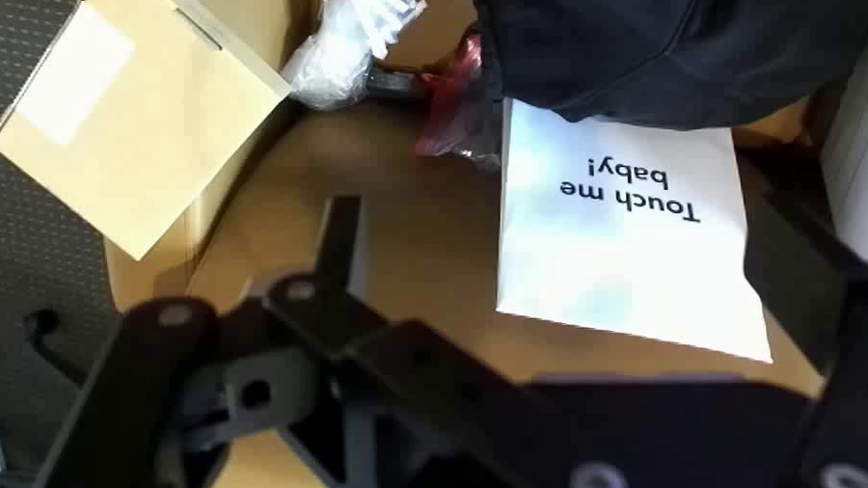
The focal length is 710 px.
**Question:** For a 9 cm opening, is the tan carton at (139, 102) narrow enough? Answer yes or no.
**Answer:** No

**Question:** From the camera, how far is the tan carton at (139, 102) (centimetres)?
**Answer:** 56.3 cm

